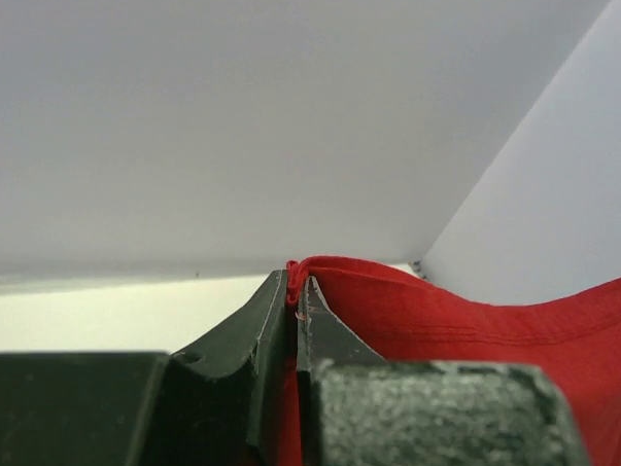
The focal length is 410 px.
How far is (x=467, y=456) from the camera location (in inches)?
1.15

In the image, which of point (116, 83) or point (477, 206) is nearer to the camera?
point (116, 83)

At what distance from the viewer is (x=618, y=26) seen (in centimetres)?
77.3

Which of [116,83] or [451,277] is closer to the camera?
[116,83]

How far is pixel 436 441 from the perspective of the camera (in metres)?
0.029

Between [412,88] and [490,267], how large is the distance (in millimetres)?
521

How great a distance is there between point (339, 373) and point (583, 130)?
992 mm

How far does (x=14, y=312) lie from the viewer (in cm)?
61.2

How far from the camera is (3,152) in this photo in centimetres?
54.5

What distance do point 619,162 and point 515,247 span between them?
271mm

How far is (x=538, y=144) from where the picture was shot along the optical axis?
906 mm

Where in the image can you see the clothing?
(474,326)

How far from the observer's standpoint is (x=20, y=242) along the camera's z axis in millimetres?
662

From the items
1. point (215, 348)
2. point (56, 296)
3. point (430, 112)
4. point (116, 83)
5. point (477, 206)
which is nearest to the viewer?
point (215, 348)

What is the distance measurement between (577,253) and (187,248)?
2.631ft

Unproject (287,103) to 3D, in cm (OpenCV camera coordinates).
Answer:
(-3.6, -20.9, 65.4)

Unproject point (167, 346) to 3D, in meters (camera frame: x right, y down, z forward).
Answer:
(-0.238, 0.188, 0.668)

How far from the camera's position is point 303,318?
0.099 meters
